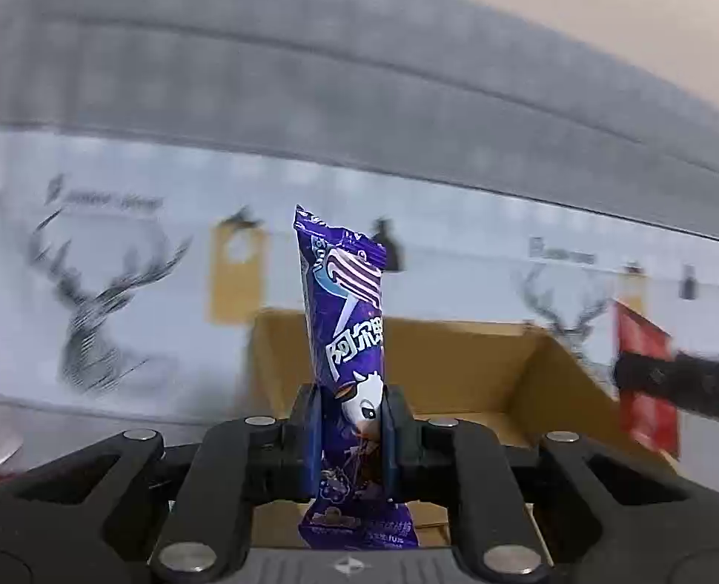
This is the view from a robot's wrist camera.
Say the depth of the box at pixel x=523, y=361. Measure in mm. 510mm
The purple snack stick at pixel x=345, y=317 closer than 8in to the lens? Yes
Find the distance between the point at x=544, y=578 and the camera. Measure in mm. 57mm
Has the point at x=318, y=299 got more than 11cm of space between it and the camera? Yes
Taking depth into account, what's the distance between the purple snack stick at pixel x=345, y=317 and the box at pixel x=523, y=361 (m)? 0.399m
